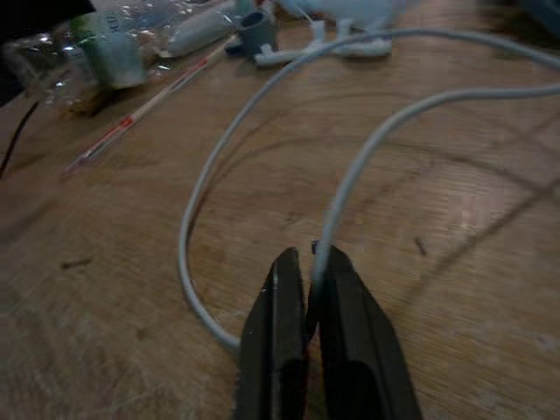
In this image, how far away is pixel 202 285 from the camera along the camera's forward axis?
6.15 inches

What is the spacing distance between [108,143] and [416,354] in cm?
25.6

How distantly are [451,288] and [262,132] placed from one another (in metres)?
0.142

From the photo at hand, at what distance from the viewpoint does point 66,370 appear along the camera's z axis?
0.146m

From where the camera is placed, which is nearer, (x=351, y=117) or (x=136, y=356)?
(x=136, y=356)

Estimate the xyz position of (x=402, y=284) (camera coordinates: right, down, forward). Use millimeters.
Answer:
(44, 29, 130)

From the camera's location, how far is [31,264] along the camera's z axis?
20.0cm

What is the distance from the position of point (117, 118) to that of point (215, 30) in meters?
0.117

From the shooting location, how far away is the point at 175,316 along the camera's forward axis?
14.9 centimetres

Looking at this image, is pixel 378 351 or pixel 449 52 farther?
pixel 449 52

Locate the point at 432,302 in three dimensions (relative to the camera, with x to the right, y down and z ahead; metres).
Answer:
(0.052, 0.033, 0.122)

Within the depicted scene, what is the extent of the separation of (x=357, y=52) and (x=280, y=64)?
0.060 m

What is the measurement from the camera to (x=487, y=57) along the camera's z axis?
209mm

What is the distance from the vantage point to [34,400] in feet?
0.462

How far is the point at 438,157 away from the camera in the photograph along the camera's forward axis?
6.56 inches

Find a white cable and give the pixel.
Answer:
(239,117)

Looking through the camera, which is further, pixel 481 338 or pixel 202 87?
pixel 202 87

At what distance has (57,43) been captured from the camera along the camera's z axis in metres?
0.277
